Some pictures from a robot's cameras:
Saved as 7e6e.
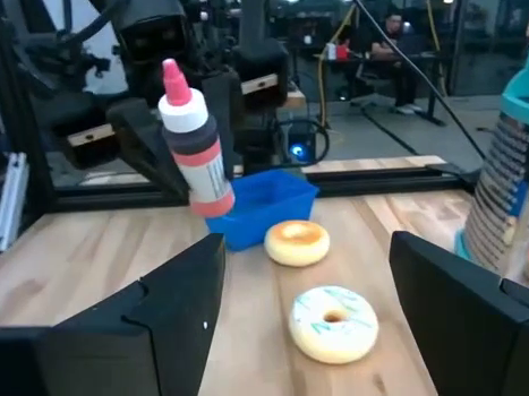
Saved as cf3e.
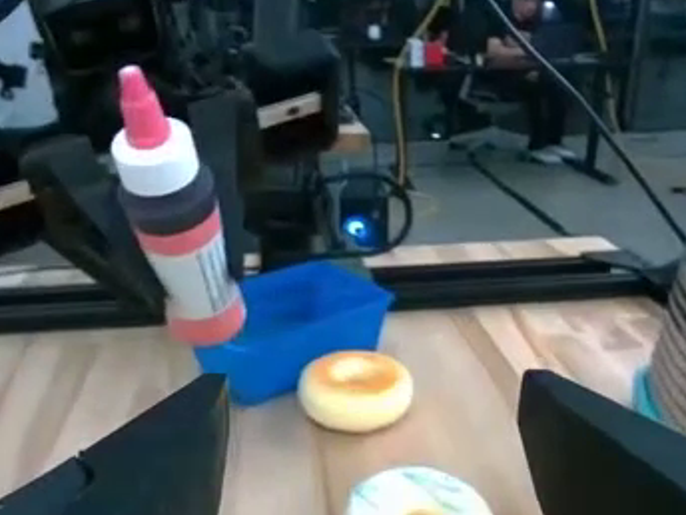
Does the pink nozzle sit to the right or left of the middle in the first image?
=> left
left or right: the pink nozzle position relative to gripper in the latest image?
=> left
